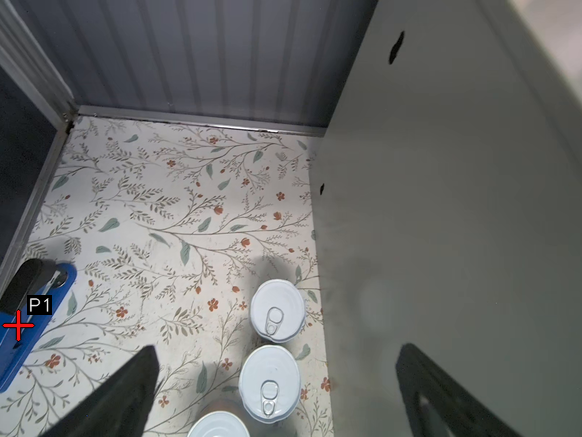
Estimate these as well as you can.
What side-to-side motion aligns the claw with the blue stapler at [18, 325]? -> Left by 12.5 inches.
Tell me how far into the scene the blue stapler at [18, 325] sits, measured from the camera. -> 11.9 inches.
